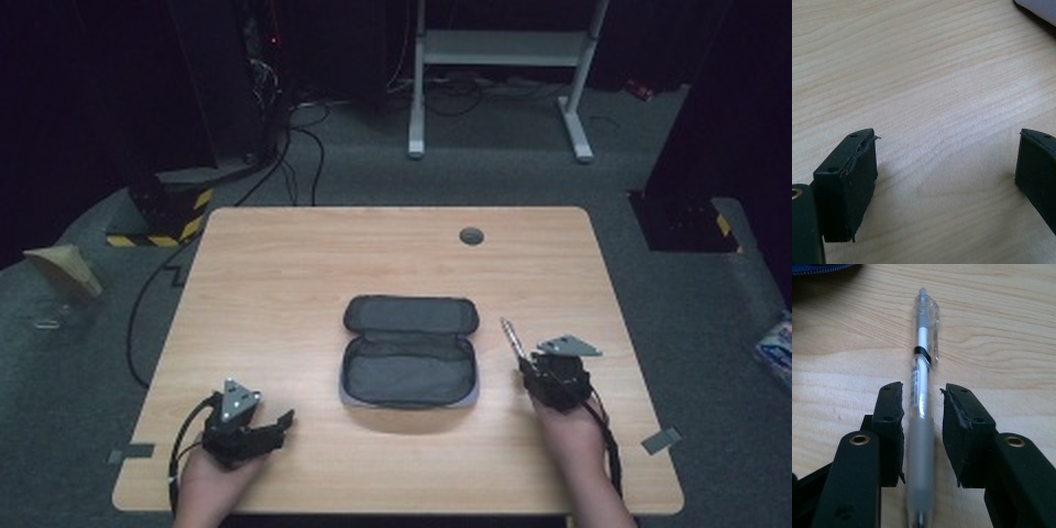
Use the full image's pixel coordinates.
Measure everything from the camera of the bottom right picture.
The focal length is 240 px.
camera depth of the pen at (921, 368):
0.112 m
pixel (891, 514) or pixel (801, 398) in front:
Pixel (891, 514)
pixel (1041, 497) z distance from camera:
0.053 m
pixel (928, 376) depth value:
0.112 m
